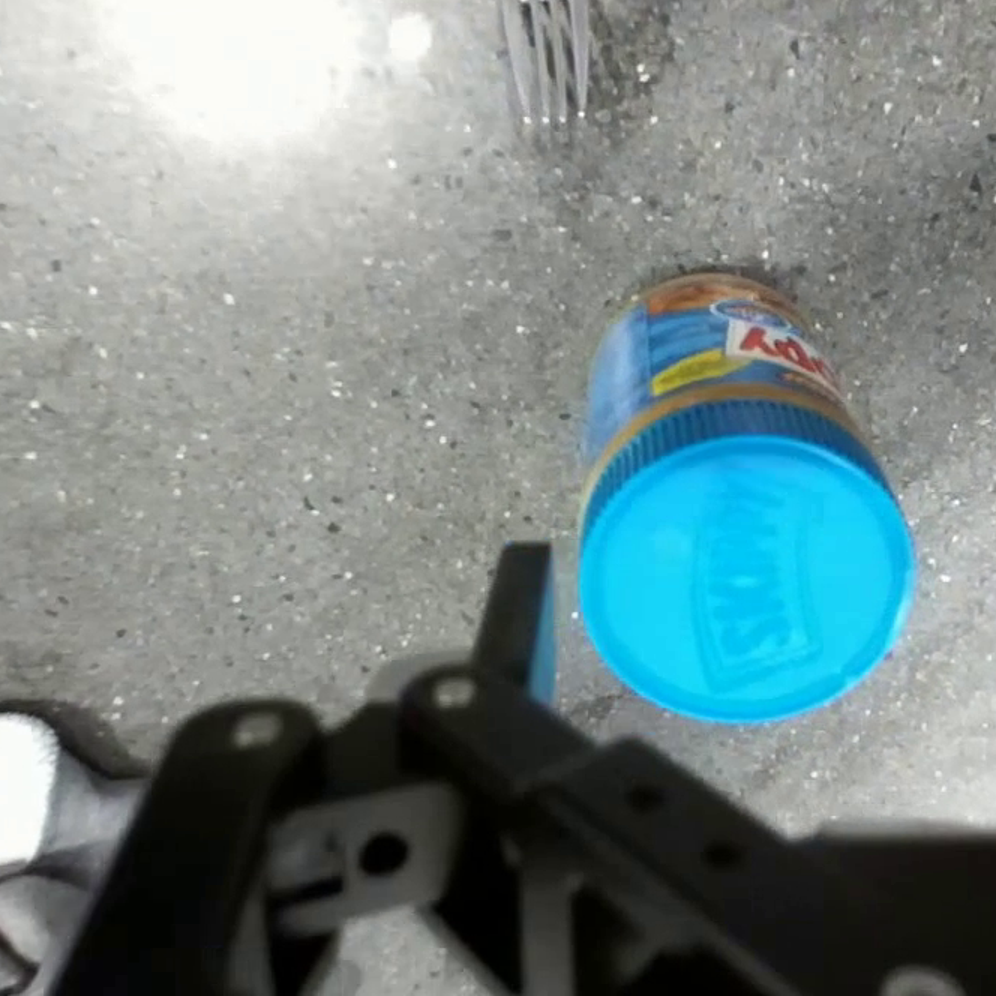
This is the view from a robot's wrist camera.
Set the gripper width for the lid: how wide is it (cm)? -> 6.9
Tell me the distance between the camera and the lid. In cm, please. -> 22.7
